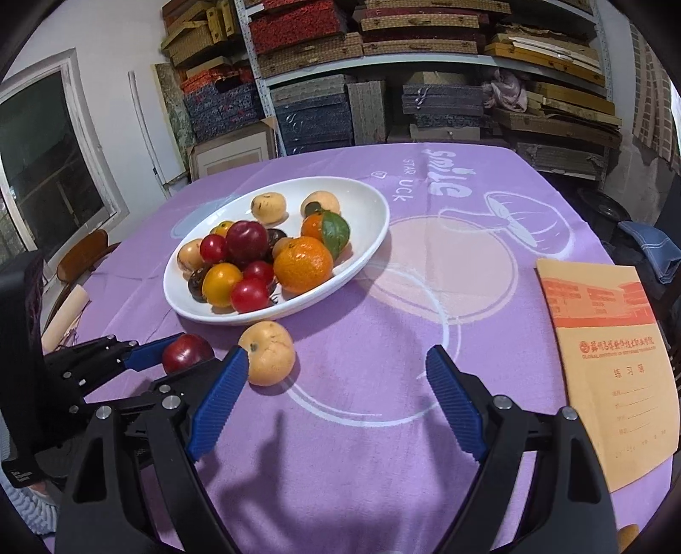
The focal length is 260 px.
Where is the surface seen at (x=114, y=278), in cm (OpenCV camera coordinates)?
(-41.6, -0.4, 35.7)

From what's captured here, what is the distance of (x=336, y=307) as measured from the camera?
21.4cm

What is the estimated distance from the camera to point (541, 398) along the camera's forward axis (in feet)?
0.387

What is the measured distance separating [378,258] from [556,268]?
0.179m

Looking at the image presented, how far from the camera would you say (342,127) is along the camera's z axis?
1.165 metres

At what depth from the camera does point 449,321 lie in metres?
0.182

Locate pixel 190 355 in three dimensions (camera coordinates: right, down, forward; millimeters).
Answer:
(-100, 51, 153)

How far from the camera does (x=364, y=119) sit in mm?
1123

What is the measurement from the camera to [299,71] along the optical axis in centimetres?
97.1

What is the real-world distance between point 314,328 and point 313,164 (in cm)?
44.0

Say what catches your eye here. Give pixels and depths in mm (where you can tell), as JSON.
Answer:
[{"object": "pale orange round fruit", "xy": [266, 352], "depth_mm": 157}, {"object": "tan booklet", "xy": [613, 362]}]

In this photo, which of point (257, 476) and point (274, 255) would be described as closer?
point (257, 476)

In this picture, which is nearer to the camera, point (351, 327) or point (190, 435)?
point (190, 435)

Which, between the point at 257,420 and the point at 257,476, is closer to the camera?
the point at 257,476

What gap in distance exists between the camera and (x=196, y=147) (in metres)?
1.310

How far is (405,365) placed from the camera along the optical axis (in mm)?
164

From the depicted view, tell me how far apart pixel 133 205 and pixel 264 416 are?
154.2 cm
